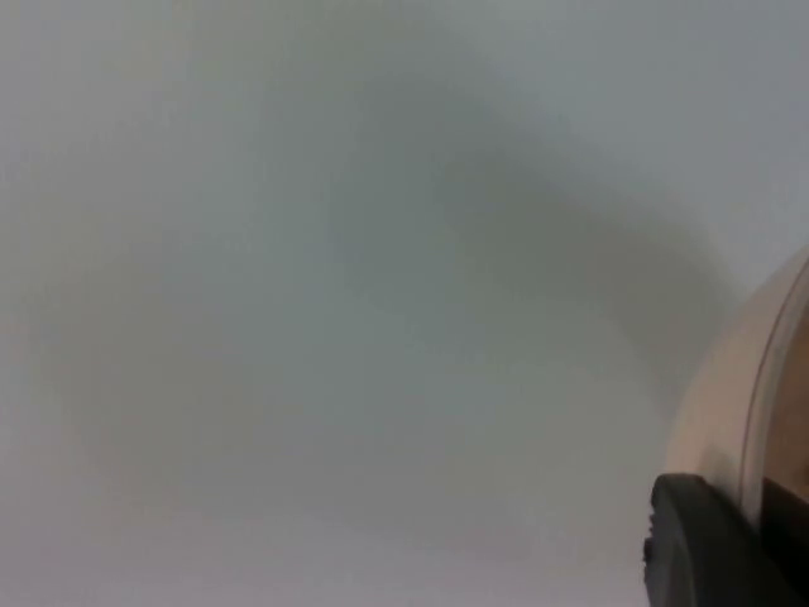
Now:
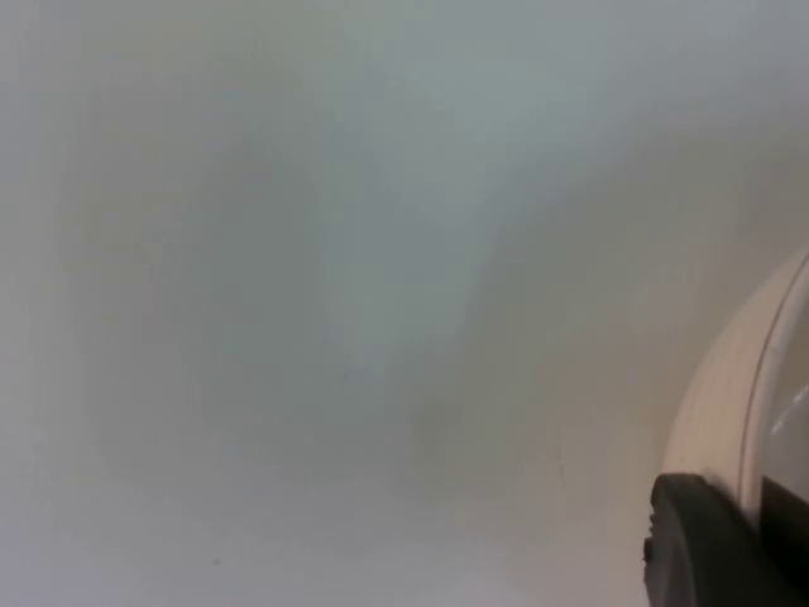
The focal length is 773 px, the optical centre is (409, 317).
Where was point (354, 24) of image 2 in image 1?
out of view
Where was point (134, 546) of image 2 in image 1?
out of view
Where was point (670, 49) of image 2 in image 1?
[124, 156]
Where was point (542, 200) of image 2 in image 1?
[75, 299]
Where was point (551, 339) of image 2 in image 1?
[119, 390]
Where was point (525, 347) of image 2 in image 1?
[102, 403]
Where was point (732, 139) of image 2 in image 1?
[193, 198]
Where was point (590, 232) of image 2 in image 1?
[117, 305]
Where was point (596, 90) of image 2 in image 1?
[82, 208]
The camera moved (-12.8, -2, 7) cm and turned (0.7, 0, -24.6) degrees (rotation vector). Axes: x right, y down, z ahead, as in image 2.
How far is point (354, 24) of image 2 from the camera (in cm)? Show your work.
Match in image 1: out of view, so can't triangulate
Estimated depth ≈ 18.2 cm
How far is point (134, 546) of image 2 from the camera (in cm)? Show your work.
Match in image 1: out of view, so can't triangulate
Estimated depth ≈ 16.5 cm
